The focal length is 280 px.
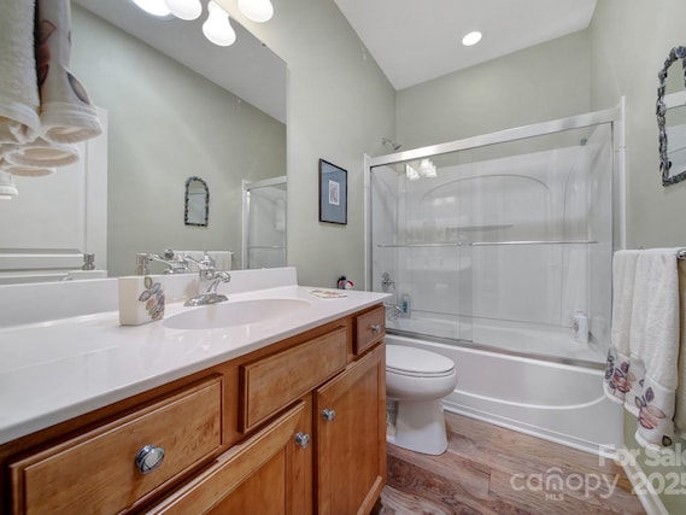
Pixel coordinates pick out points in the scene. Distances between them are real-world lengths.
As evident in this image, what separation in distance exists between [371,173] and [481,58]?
131 cm

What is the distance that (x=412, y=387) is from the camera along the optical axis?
52.4 inches

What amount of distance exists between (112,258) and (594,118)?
238 cm

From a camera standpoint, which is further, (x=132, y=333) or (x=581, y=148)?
(x=581, y=148)

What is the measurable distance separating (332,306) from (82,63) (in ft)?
3.19

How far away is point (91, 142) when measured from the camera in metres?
0.77

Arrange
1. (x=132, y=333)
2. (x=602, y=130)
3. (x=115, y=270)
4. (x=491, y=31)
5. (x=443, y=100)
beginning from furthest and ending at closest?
(x=443, y=100) > (x=491, y=31) > (x=602, y=130) > (x=115, y=270) > (x=132, y=333)

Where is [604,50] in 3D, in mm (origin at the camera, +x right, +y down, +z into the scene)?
(1573, -1247, 1689)

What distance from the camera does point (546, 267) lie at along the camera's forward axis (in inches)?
83.3

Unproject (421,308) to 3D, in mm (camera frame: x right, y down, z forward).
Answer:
(685, 445, 2426)

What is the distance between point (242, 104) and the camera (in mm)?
1212

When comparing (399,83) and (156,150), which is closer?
(156,150)

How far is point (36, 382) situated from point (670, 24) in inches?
75.5

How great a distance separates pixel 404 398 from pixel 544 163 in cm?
201

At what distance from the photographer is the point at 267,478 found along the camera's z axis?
0.56 metres

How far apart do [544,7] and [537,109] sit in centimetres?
62

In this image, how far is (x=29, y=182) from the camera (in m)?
0.67

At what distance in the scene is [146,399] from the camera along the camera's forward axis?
0.38 meters

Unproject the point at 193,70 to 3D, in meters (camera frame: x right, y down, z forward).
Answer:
(-0.56, -0.70, 1.02)

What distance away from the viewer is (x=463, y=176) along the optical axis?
7.46 feet

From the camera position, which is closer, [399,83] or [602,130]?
[602,130]

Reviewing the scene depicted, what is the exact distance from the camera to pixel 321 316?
73 cm

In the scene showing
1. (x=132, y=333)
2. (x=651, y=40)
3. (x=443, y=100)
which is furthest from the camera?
(x=443, y=100)
